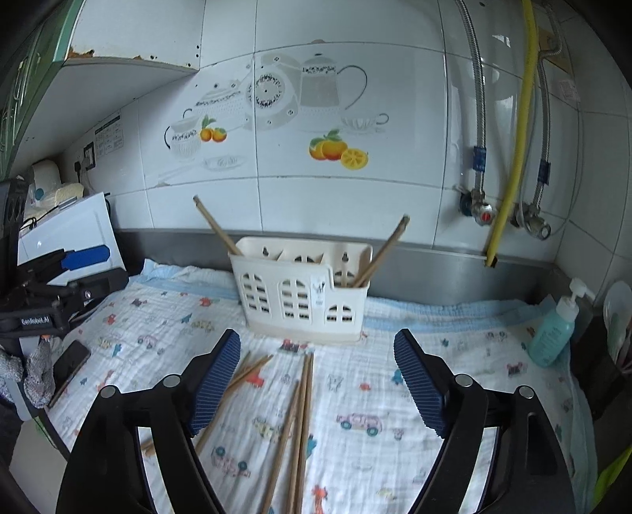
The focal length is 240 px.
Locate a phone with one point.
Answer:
(71, 362)

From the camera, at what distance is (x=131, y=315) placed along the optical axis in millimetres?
404

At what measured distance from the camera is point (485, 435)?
0.642ft

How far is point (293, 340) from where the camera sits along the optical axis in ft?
1.216

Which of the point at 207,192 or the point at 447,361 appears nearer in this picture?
the point at 447,361

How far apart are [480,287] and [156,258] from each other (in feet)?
2.518

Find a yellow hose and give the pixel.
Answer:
(522, 132)

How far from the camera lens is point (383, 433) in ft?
0.759

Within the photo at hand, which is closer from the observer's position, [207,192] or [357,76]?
[357,76]

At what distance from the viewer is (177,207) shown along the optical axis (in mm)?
491

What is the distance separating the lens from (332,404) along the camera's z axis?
0.897 ft

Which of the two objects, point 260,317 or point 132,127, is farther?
point 132,127

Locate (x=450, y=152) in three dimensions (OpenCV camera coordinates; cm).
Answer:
(22.4, -19.3, 32.4)

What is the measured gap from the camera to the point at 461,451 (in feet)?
0.124

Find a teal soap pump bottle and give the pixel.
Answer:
(555, 326)

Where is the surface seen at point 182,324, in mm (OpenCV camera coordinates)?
(-245, 102, 394)

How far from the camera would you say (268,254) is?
0.373 metres

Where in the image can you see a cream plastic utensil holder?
[302, 297]

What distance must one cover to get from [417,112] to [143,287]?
2.241 feet

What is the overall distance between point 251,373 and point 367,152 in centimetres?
38.5

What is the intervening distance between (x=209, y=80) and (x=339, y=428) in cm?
60.7
